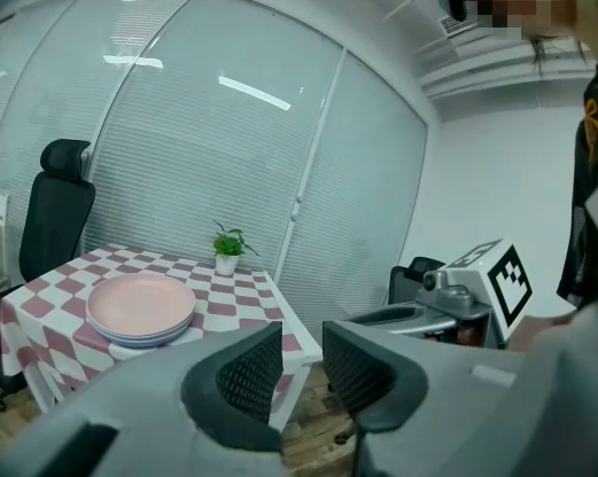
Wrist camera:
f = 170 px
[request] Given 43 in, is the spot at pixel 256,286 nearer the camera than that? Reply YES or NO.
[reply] YES.
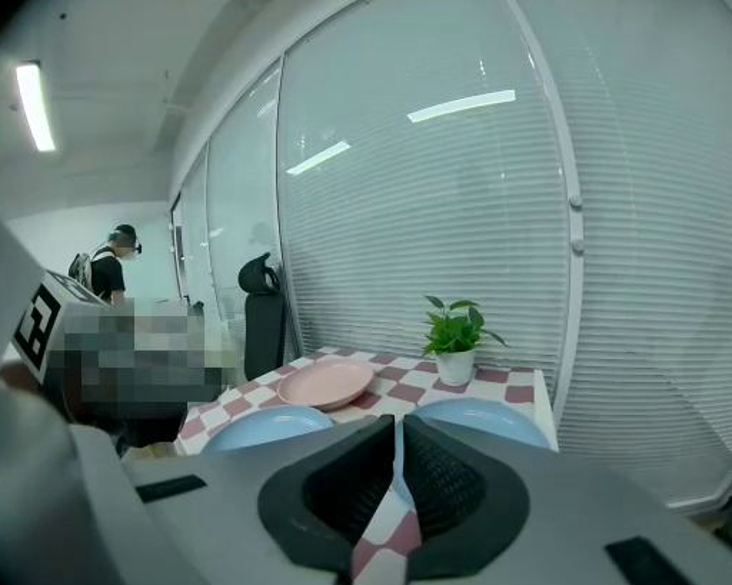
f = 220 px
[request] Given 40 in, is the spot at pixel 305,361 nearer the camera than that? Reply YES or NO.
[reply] YES.
